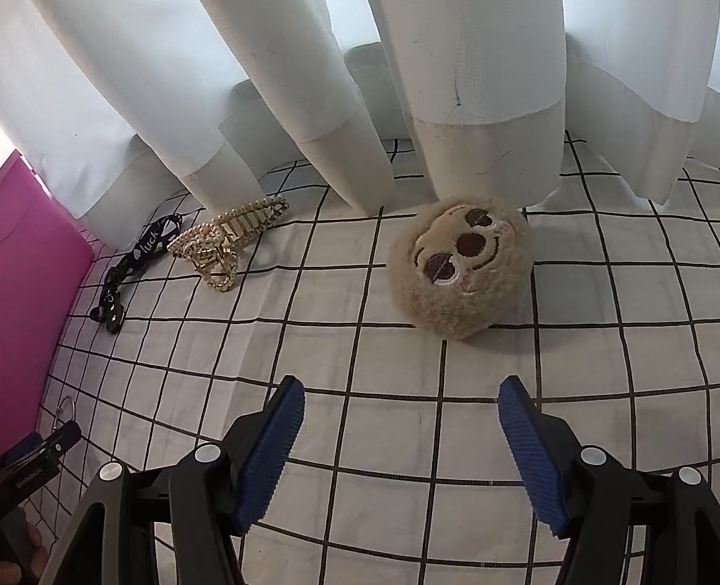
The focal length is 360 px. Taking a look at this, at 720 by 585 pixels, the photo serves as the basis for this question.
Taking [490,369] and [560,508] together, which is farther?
[490,369]

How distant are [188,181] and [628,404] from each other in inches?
11.87

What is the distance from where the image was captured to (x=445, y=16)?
0.366 ft

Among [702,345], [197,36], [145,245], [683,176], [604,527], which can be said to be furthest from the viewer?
[145,245]

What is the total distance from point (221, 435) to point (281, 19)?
22.4 cm

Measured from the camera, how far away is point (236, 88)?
25.5cm

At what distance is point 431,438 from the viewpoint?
0.154 m

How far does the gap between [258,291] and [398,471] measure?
14.8 cm

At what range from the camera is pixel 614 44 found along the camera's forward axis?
0.132m

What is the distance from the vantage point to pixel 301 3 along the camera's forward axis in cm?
13.4

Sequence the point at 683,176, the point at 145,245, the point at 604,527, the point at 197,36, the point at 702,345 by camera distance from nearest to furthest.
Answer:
the point at 604,527 < the point at 702,345 < the point at 683,176 < the point at 197,36 < the point at 145,245

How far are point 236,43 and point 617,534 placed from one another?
22.6 cm

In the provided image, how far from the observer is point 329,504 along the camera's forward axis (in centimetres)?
15.1

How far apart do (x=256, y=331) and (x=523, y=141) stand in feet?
0.627

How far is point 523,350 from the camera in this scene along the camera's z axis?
16.1 centimetres

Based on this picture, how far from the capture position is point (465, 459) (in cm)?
14.4

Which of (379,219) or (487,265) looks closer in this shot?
(487,265)

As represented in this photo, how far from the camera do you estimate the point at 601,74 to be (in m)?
0.158

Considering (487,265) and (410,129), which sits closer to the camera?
(487,265)

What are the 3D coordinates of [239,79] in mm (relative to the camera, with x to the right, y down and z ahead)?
(-107, -178, 249)

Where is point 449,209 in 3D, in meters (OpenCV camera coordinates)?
(0.044, -0.042, 0.172)

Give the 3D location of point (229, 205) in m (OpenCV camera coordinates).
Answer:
(-0.098, -0.064, 0.247)

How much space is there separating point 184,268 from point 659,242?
0.358 meters
